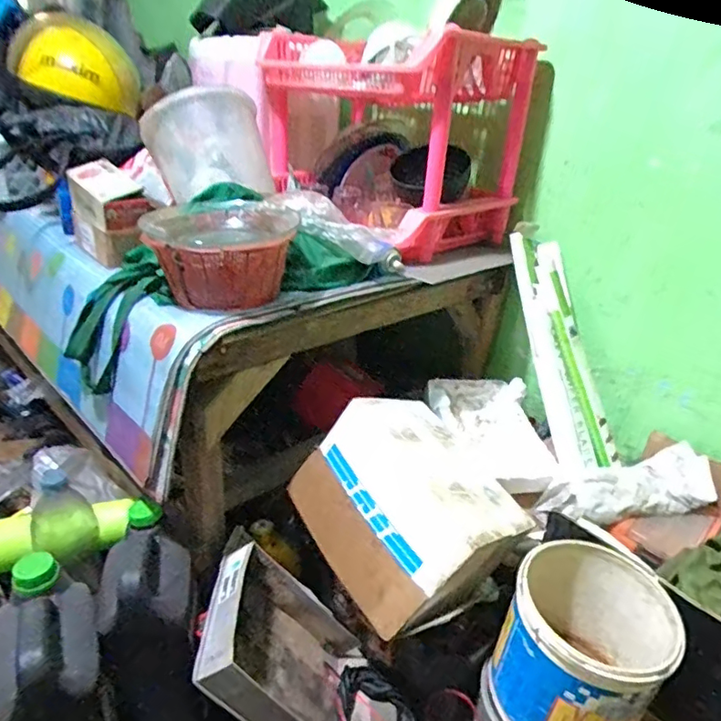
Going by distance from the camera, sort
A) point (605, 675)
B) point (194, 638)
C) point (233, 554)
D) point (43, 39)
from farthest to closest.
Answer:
point (43, 39), point (233, 554), point (194, 638), point (605, 675)

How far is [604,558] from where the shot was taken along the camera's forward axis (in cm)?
72.4

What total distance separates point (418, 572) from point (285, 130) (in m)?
0.887

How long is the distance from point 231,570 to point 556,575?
460 mm

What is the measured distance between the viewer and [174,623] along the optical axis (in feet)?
2.342

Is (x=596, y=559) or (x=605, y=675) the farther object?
(x=596, y=559)

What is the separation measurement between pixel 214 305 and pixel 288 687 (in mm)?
558

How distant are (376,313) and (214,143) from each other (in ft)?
1.609

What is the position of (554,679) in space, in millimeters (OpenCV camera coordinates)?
(218, 359, 607)

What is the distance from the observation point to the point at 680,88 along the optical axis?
2.777ft

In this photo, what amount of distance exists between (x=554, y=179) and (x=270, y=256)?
61.1cm

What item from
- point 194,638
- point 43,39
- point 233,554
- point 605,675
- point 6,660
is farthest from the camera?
point 43,39

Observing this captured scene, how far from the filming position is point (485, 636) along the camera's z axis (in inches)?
32.75

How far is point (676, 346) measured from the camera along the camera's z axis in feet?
3.102

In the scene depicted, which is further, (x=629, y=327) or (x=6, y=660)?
(x=629, y=327)

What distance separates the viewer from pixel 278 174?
113.5cm

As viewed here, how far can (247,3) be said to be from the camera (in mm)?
1057

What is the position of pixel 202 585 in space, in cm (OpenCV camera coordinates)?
(-23.1, 32.8, 78.8)

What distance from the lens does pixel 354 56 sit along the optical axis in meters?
1.080

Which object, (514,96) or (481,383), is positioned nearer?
(514,96)

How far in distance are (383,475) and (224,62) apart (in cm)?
85.8

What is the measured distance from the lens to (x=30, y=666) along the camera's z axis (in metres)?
0.571

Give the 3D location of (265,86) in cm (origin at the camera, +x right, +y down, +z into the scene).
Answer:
(-18.5, -53.3, 104.9)
